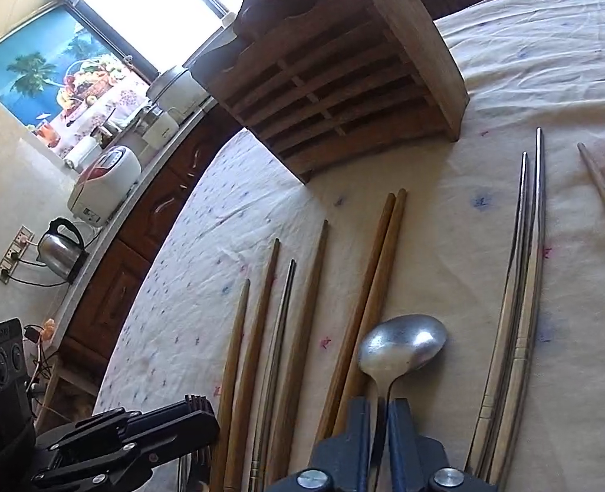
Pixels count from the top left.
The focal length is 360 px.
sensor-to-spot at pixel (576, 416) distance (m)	0.073
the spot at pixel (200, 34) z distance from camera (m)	1.959
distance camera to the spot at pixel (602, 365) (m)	0.077
